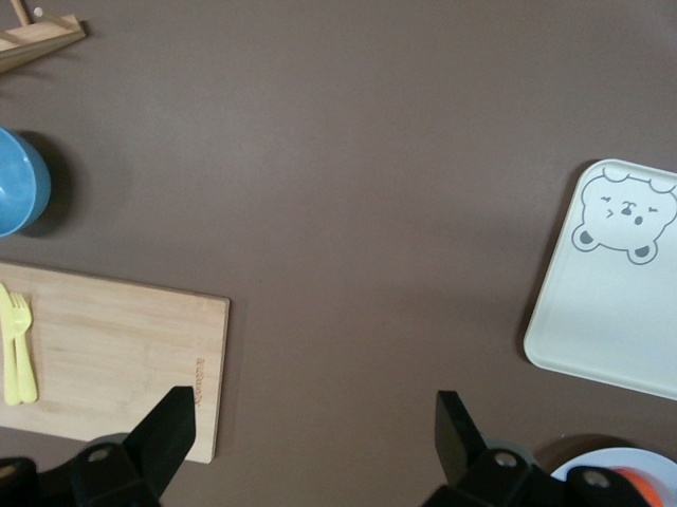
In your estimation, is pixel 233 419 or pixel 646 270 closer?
pixel 646 270

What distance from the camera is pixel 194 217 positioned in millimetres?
518

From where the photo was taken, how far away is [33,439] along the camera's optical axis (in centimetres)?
58.5

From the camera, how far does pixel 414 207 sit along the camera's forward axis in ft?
1.652

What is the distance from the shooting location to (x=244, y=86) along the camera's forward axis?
19.19 inches

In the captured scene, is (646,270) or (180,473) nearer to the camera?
(646,270)

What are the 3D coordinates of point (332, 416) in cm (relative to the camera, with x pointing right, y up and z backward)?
(-1.3, -21.7, -55.8)

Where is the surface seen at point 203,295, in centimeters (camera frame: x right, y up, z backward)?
(-17.9, -4.8, -52.9)

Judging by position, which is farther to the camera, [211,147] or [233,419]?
[233,419]

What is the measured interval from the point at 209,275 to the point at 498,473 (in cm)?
48.0

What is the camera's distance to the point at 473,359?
53.4 centimetres

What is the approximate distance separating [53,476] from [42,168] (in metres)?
0.496

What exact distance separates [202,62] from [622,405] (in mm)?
686

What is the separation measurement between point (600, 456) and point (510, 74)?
498mm

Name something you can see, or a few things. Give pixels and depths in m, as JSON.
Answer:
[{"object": "yellow fork", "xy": [18, 342], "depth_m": 0.539}]

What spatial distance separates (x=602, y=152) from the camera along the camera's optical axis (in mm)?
481

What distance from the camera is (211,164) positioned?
0.506 m

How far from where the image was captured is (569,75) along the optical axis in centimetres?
46.8
